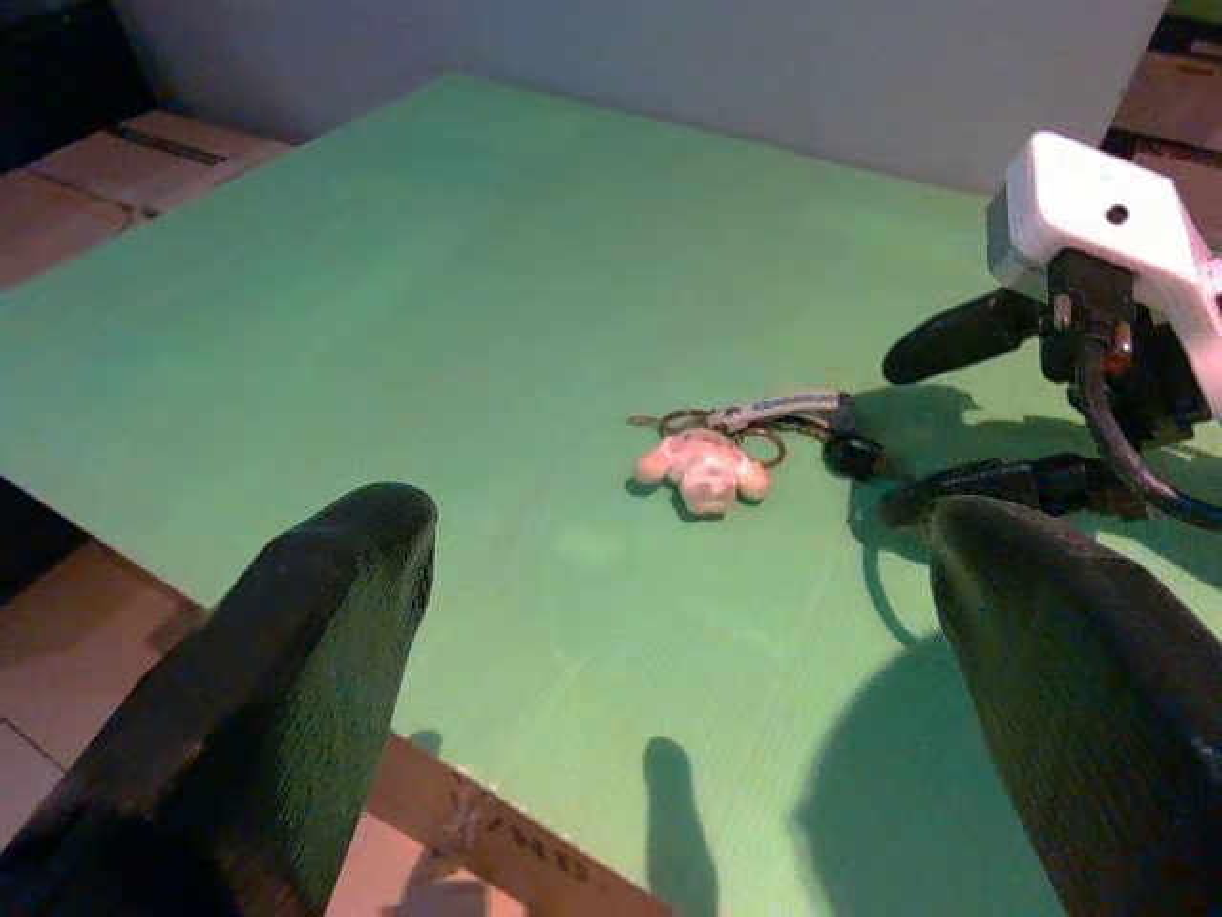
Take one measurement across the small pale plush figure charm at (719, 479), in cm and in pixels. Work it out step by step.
Physical size ≈ 4.6 cm
Opposite edges: (658, 446), (756, 500)
Apparent size = sqrt((756 - 658)^2 + (500 - 446)^2) = 112 px
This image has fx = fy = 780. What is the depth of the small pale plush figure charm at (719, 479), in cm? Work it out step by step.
Distance = focal length * physical size / apparent size = 780 * 4.6 / 112 = 32.0 cm
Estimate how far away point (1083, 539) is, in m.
0.081
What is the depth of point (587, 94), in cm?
58.7
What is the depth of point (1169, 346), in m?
0.216
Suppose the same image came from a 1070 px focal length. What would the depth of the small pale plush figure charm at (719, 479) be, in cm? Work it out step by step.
Distance = focal length * physical size / apparent size = 1070 * 4.6 / 112 = 43.9 cm
